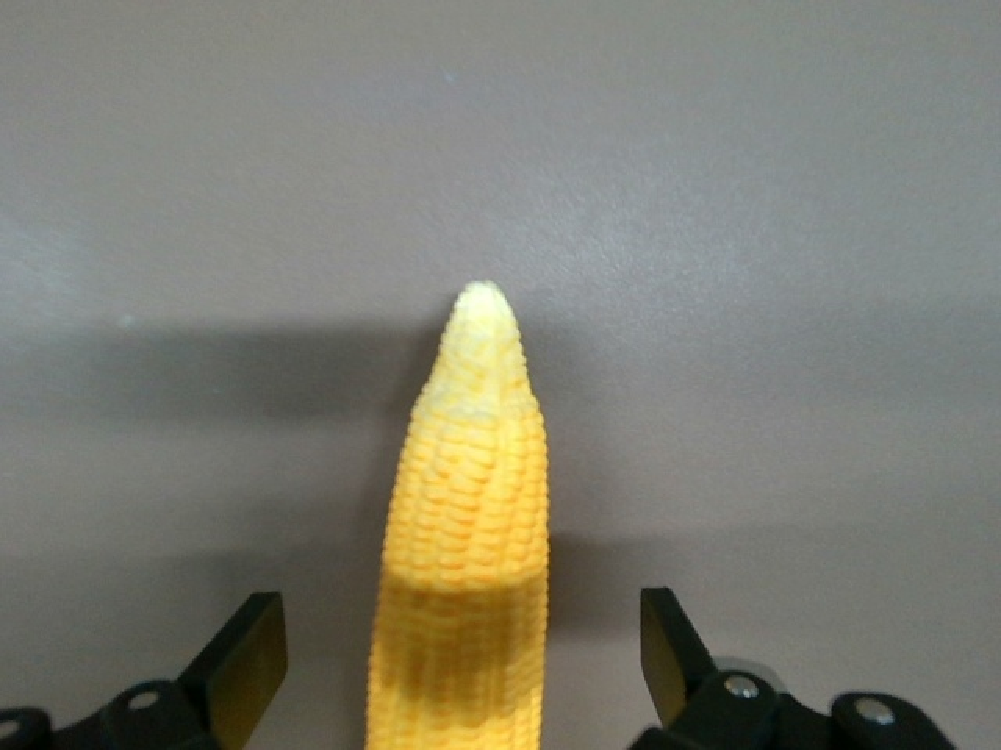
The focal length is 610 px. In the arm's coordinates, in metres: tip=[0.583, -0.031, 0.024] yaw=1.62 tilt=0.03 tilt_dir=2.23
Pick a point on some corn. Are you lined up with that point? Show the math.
Corn: at (457, 660)
Where the gripper would land: (464, 597)
Offset right in the picture ≈ 0.000 m
Offset up in the picture ≈ -0.002 m
Picture right, in the arm's axes = (cos(yaw), sin(yaw)) = (cos(1.62), sin(1.62)) = (-0.049, 0.999)
Picture up, in the arm's axes = (-sin(yaw), cos(yaw)) = (-0.999, -0.049)
Move = offset right * picture right + offset up * picture up = 0.000 * (-0.049, 0.999) + (-0.002) * (-0.999, -0.049) = (0.002, 0.000) m
Goal = tip + move = (0.583, -0.031) + (0.002, 0.000) = (0.585, -0.031) m
Length of the move = sqrt(0.002^2 + 0.000^2) = 0.002 m
Lined up (within 0.02 m)? 0.002 < 0.02, so yes
